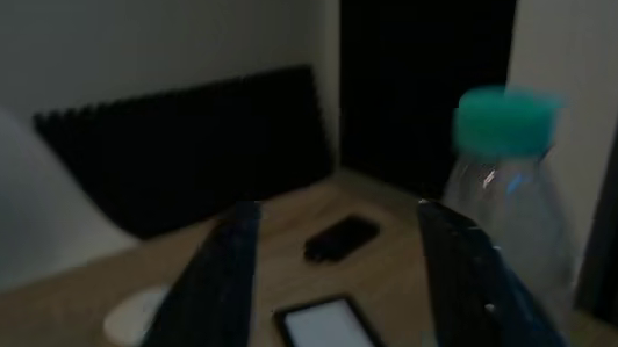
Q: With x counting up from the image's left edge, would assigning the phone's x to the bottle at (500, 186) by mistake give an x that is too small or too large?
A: too small
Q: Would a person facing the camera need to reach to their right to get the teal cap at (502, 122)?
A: no
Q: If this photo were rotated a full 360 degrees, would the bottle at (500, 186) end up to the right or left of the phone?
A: right
